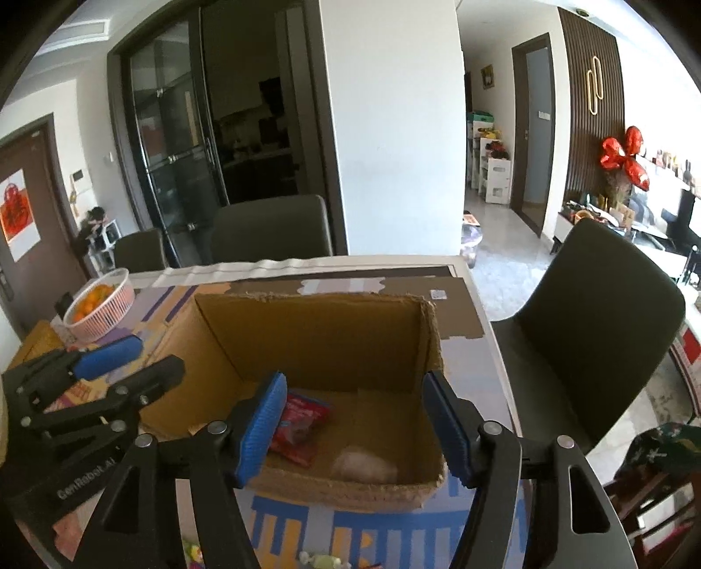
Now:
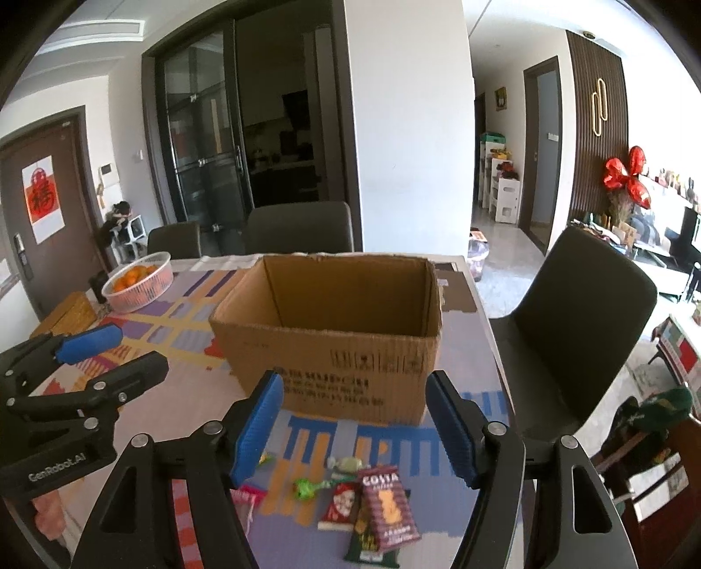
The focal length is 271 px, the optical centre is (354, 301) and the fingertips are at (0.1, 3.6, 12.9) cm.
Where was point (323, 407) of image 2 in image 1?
[291, 485]
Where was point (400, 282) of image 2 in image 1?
[386, 324]
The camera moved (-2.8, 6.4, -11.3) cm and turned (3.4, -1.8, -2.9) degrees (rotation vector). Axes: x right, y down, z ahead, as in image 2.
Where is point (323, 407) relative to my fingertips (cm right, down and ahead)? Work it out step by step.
Match in image 1: (291, 485)
Lens distortion: too large to triangulate
Depth ≈ 30.3 cm
Right of the camera ≈ -3.7 cm
Down from the camera ≈ 12.6 cm
From the fingertips = (right, down, depth) - fingertips = (-3.7, 12.6, 30.3) - (0.1, 3.6, 12.9) = (-3.8, 9.0, 17.4) cm
Between the fingers? no
